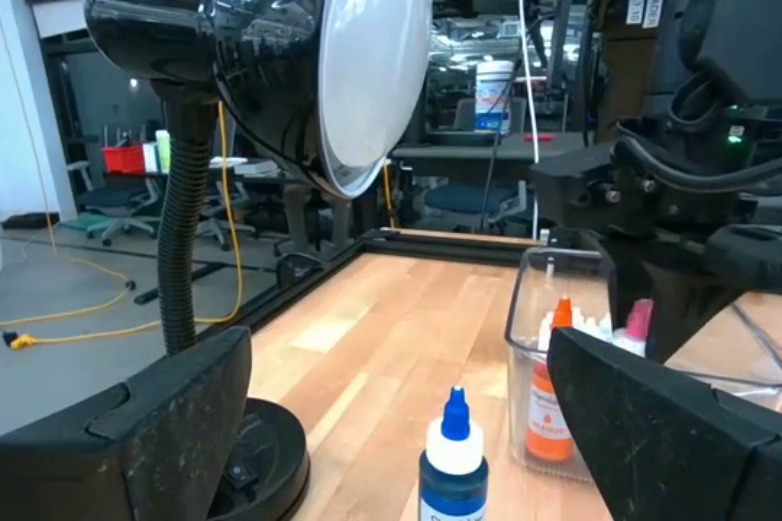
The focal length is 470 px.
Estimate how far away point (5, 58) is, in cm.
312.4
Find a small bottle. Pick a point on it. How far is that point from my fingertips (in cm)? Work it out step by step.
Where the fingertips would meet: at (405, 348), depth ≈ 11.0 cm
Small bottle: at (452, 462), depth ≈ 21.5 cm
Forward = object depth − fingertip depth = 21.5 − 11.0 = 10.5 cm
Right of the fingertips ≈ 3.2 cm
Down from the fingertips ≈ 7.1 cm
Straight-line distance = √(forward² + right² + down²) = √(10.5² + 3.2² + 7.1²) = 13.1 cm
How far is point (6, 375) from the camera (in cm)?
146.8
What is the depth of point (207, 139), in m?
0.248
